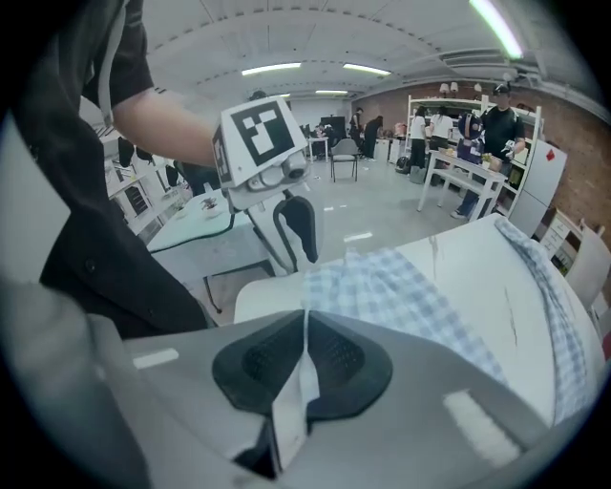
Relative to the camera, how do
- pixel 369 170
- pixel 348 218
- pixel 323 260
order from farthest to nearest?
1. pixel 369 170
2. pixel 348 218
3. pixel 323 260

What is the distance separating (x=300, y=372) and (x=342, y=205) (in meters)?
1.978

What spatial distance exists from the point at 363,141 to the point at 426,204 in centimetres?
365.2

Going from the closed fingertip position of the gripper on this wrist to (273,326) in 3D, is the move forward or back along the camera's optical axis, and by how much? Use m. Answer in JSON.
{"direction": "back", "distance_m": 0.026}

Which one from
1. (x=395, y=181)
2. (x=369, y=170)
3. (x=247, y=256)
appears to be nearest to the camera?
(x=247, y=256)

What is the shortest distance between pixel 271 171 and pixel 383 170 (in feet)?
13.141

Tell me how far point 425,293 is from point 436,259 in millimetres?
70

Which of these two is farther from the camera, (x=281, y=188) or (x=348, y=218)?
(x=348, y=218)

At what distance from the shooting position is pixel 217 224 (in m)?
0.511

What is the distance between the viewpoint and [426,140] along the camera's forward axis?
219.5cm

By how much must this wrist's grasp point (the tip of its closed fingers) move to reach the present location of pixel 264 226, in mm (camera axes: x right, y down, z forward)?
(-43, -67, 52)

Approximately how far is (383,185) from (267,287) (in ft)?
9.450

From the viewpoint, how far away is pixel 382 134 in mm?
4038

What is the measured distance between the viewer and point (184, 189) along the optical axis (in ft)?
4.505

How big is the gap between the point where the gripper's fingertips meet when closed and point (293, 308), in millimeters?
48

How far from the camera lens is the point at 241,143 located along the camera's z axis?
0.102 meters

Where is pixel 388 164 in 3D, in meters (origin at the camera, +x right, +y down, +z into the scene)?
(2.368, -2.241, 3.719)

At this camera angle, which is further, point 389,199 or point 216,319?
point 389,199

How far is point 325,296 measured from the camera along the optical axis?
155 mm

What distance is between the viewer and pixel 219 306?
93.9 centimetres

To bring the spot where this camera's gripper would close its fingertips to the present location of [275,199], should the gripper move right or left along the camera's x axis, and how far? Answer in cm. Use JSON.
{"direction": "left", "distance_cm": 3.2}

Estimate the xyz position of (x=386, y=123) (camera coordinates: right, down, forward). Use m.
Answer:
(2.703, -4.062, 3.876)

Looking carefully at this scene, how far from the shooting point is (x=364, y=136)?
4018 mm

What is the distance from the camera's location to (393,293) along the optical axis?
0.145 metres

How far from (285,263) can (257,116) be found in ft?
0.519

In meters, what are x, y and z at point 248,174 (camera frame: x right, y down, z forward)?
(-0.053, -0.057, 0.115)

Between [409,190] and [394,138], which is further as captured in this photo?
[394,138]
